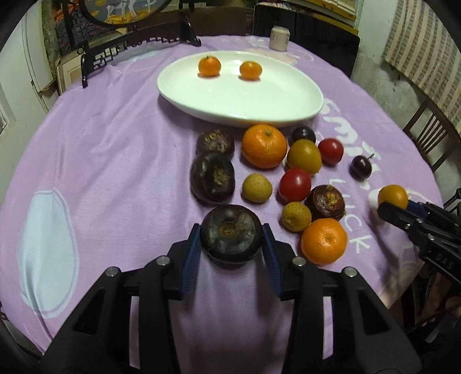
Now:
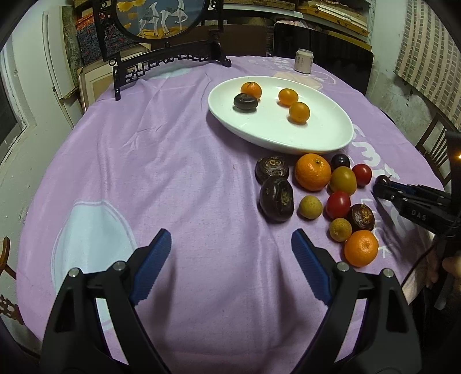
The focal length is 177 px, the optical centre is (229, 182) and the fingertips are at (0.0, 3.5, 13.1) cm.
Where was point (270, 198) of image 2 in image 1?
[197, 176]
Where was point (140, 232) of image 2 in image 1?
[77, 217]
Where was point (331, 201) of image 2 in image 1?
[284, 181]
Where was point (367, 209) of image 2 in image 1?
[335, 192]
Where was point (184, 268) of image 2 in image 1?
[110, 255]
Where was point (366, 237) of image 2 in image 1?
[328, 228]
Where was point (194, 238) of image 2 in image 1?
[123, 223]
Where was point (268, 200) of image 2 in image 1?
[196, 178]
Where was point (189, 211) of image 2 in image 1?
[121, 194]
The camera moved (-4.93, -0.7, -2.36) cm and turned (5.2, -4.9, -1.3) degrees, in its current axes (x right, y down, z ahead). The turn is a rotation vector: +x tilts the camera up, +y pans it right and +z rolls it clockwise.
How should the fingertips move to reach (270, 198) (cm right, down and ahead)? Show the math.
Match in image 1: (197, 176)
Lens distortion: small
With the camera's turn undone = (197, 176) rotated by (-5.2, 4.9, 1.3) degrees = (212, 192)
Disparity in x = 212 - 270 = -58 px
Pixels from centre = 212 - 229 = -17 px
Depth = (focal length × move right - pixels from centre × move ahead) / disparity = (177 × (-4.93) - (-17) × (-2.36)) / (-58) = (-872.61 - 40.12) / (-58) = -912.73 / (-58) = 15.7 cm
Right of the camera = (x - centre x) × depth / focal length = (270 - 229) × 15.7 / 177 = 3.6 cm
Down from the camera = (y - centre y) × depth / focal length = (198 - 182) × 15.7 / 177 = 1.4 cm
From the fingertips = (right, down, depth) - fingertips = (3.6, 1.4, 15.7) - (0.0, 3.5, 13.1) = (3.6, -2.1, 2.6) cm
Would closing now pinch that exact spot? no
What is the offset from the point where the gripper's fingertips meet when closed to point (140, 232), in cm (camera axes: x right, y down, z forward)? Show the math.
Match in image 1: (77, 217)
Lens distortion: too large to triangulate
Estimated depth ≈ 15.5 cm
Right of the camera ≈ -8.9 cm
Down from the camera ≈ 4.9 cm
From the fingertips = (right, down, depth) - fingertips = (-8.9, 4.9, 15.5) - (0.0, 3.5, 13.1) = (-8.9, 1.4, 2.4) cm
Would closing now pinch that exact spot? no
